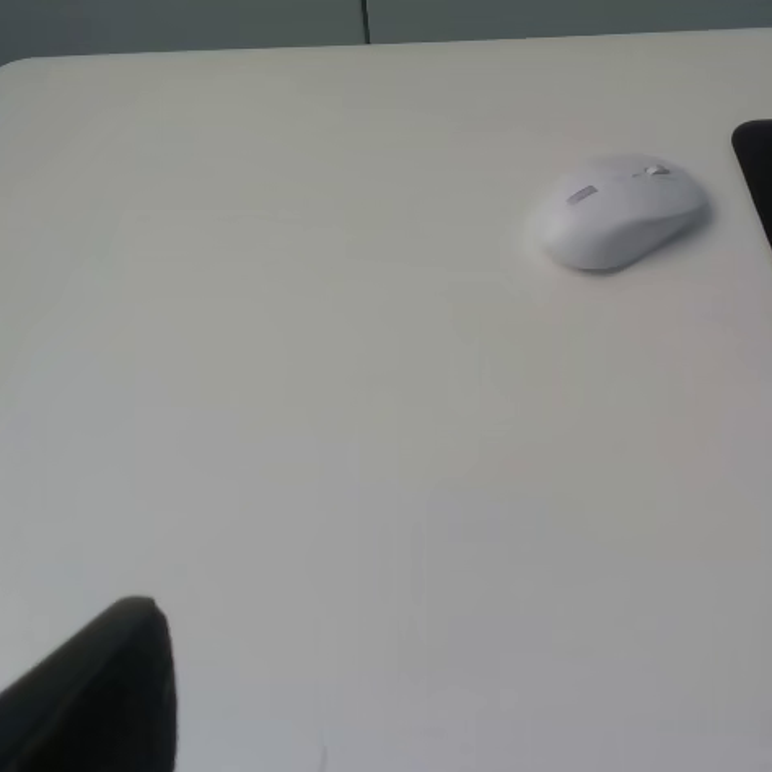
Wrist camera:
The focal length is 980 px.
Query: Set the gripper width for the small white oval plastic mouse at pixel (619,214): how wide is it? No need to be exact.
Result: Around 6 cm across.
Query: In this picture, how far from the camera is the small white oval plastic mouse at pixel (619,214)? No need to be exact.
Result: It's roughly 53 cm from the lens.
